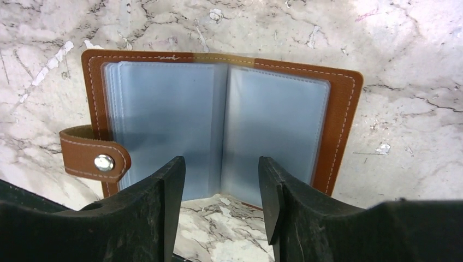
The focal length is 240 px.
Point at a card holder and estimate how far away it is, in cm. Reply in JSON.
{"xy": [220, 109], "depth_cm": 14.7}
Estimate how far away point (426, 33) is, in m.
0.118
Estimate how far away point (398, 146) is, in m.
0.140
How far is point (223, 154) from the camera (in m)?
0.162
